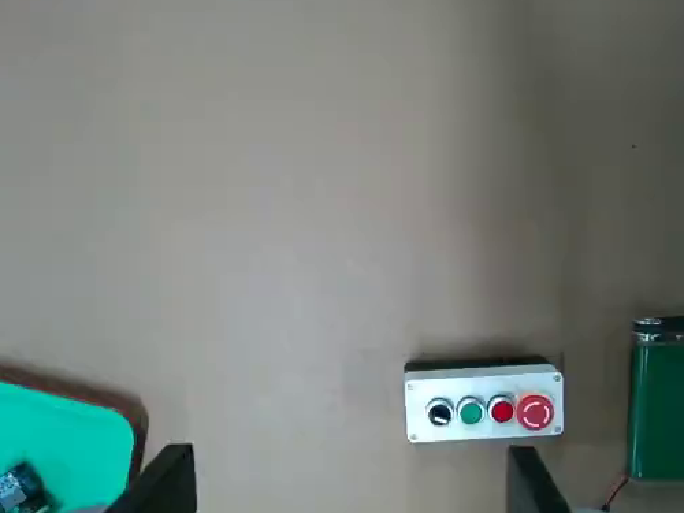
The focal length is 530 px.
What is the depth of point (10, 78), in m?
0.606
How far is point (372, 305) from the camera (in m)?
0.630
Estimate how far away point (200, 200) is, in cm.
61.9
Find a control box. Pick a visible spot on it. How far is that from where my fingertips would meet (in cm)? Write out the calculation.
Where the fingertips would meet: pixel (354, 454), depth ~ 15.6 cm
Control box: pixel (509, 401), depth ~ 56.1 cm
Forward = object depth - fingertip depth = 56.1 - 15.6 = 40.5 cm
Right of the fingertips ~ 14.3 cm
Down from the fingertips ~ 7.5 cm
Distance = sqrt(forward**2 + right**2 + down**2) = sqrt(40.5**2 + 14.3**2 + 7.5**2) = 43.6 cm
